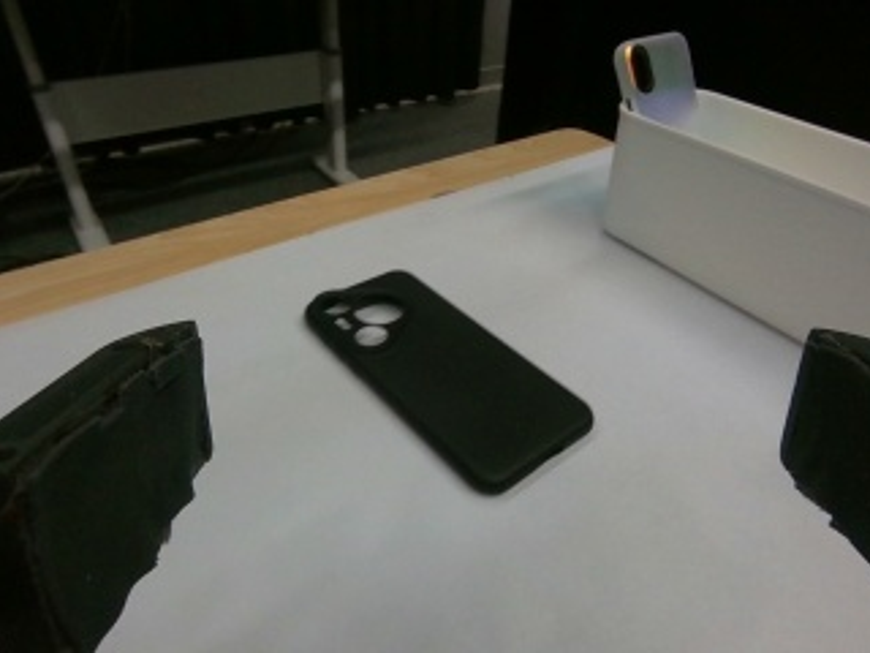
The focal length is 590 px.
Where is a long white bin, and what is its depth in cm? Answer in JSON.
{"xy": [816, 232], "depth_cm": 32.0}
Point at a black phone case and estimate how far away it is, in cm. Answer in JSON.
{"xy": [449, 374], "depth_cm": 30.2}
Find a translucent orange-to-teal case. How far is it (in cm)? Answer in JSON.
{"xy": [656, 72], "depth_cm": 40.0}
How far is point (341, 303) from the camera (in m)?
0.345
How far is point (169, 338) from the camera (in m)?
0.082
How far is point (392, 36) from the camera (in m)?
2.206
